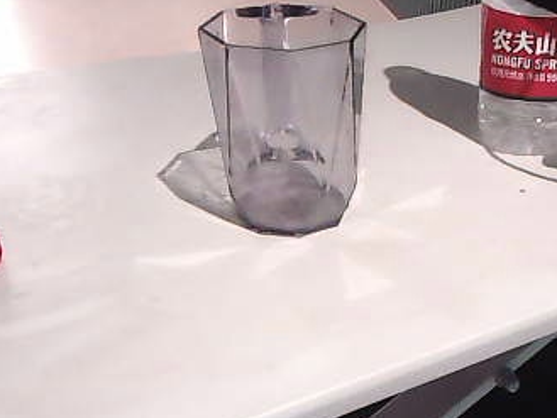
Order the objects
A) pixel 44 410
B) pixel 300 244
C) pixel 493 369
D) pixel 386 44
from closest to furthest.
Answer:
pixel 44 410, pixel 300 244, pixel 493 369, pixel 386 44

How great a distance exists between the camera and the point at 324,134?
0.385 m

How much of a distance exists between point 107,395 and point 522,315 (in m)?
0.182

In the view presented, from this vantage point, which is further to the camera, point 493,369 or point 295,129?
point 493,369

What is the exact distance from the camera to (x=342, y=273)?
37.9cm

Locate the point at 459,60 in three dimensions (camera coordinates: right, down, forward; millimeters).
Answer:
(157, -130, 663)

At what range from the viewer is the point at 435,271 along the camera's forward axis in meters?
0.375

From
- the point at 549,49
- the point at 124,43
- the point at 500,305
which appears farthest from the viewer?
the point at 124,43

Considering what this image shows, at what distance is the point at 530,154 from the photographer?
1.592 ft

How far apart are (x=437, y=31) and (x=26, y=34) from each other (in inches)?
115.34

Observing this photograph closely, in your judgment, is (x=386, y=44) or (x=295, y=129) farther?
(x=386, y=44)

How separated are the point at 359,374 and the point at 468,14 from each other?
0.562 m

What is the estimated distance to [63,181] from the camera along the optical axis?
483 millimetres

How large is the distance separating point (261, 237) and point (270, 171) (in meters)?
0.039

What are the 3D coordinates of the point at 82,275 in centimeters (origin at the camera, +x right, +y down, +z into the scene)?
(-9.4, 3.3, 39.0)

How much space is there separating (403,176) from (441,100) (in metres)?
0.134

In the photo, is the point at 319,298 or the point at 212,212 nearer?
the point at 319,298

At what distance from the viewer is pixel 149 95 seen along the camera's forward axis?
0.605m

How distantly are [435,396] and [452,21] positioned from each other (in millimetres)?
412

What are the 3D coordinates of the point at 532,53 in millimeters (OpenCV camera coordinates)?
(152, -94, 453)

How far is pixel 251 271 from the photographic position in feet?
1.259

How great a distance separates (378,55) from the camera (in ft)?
2.227

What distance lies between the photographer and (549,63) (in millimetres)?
453
